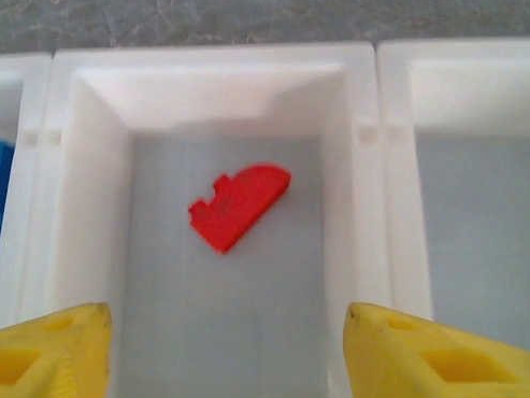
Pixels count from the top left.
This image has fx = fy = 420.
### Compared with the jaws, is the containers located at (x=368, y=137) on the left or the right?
right

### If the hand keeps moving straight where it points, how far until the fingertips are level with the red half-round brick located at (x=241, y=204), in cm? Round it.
9

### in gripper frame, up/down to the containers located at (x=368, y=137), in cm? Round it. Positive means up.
2

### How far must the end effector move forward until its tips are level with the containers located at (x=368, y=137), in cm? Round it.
6

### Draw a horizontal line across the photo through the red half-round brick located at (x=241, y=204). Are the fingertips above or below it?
below

